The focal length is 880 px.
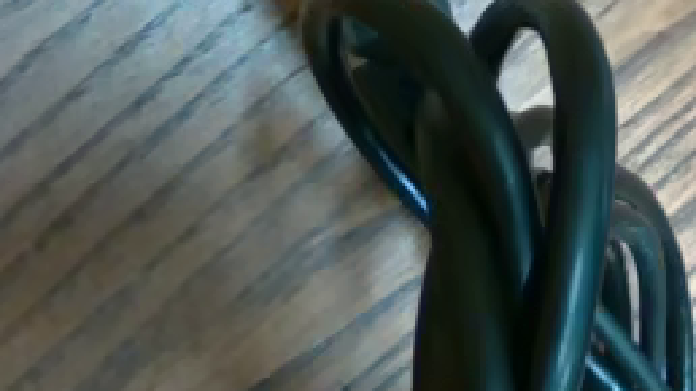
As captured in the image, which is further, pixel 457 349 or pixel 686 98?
pixel 686 98

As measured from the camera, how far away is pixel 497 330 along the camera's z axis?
0.08 meters

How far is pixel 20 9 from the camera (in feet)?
0.46

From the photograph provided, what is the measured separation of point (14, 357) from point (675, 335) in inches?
4.18

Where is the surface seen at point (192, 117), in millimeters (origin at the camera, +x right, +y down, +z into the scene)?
(-24, -13, 145)

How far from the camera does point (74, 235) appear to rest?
0.474 ft

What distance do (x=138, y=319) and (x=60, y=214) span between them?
0.02 m

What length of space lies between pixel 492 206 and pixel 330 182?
6.9cm

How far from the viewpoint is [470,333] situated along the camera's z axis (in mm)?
79

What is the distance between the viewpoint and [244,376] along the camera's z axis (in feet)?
0.49

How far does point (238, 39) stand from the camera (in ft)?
0.48

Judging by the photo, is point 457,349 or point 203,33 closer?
point 457,349

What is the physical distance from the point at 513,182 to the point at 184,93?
0.08 metres

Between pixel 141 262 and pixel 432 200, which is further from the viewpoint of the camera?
pixel 141 262

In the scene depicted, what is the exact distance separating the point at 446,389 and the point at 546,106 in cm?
8.3

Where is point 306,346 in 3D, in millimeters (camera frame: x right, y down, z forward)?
(-6, 25, 151)

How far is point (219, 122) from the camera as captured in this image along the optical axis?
0.15m

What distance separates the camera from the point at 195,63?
145mm

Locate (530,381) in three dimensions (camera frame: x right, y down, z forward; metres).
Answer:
(0.017, 0.017, 0.080)

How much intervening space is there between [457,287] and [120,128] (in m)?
0.08

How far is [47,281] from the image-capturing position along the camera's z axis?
0.14 meters
